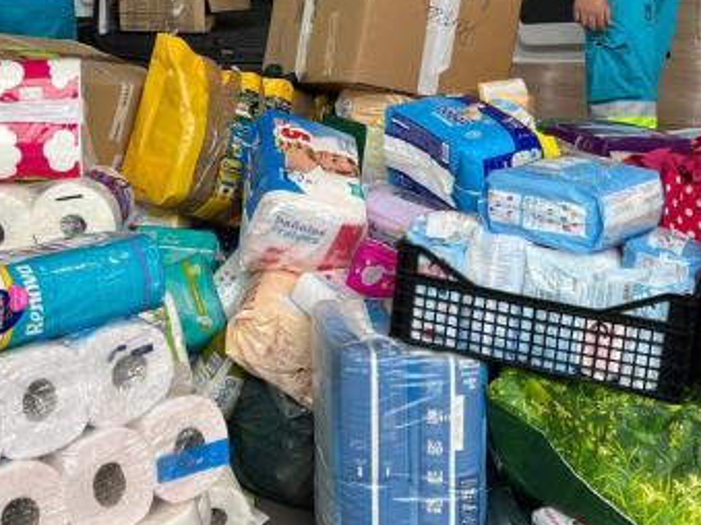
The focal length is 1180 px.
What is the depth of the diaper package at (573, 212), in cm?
204.5
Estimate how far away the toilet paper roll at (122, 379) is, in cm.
168.6
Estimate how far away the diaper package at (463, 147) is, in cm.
242.2
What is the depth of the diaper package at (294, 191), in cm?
241.6
